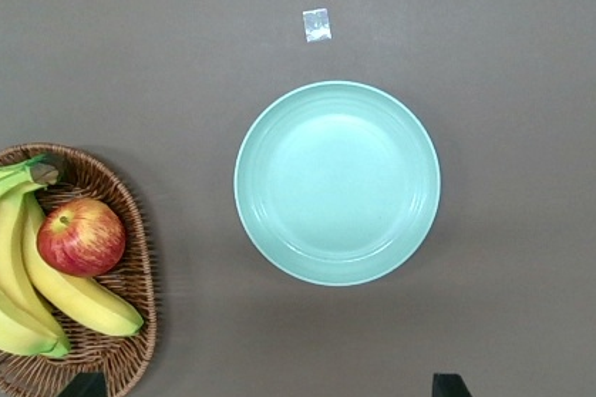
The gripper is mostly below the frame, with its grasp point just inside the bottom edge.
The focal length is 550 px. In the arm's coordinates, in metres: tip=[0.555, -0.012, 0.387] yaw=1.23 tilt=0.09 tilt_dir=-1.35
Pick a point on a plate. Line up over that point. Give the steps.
Plate: pixel (337, 171)
Going straight down, the gripper lands at: (324, 187)
Error right in the picture ≈ 0.013 m
Error up in the picture ≈ 0.015 m
Picture right, in the arm's axes = (cos(yaw), sin(yaw)) = (cos(1.23), sin(1.23)) = (0.334, 0.942)
Picture up, in the arm's axes = (-sin(yaw), cos(yaw)) = (-0.942, 0.334)
Move = error right × picture right + error up × picture up = 0.013 × (0.334, 0.942) + 0.015 × (-0.942, 0.334) = (-0.010, 0.017) m
Target = tip + move = (0.555, -0.012) + (-0.010, 0.017) = (0.545, 0.005) m
Distance to move = √((-0.010)² + 0.017²) = 0.01972 m
Lined up to begin with (within 0.02 m)? 0.01972 < 0.02, so yes
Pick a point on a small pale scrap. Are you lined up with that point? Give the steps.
Small pale scrap: pixel (316, 17)
Going straight down, the gripper lands at: (324, 187)
Error right in the picture ≈ -0.005 m
Error up in the picture ≈ 0.165 m
Picture right, in the arm's axes = (cos(yaw), sin(yaw)) = (cos(1.23), sin(1.23)) = (0.334, 0.942)
Picture up, in the arm's axes = (-sin(yaw), cos(yaw)) = (-0.942, 0.334)
Move = error right × picture right + error up × picture up = -0.005 × (0.334, 0.942) + 0.165 × (-0.942, 0.334) = (-0.157, 0.050) m
Target = tip + move = (0.555, -0.012) + (-0.157, 0.050) = (0.398, 0.038) m
Distance to move = √((-0.157)² + 0.050²) = 0.165 m
Lined up (within 0.02 m)? 0.165 ≥ 0.02, so no
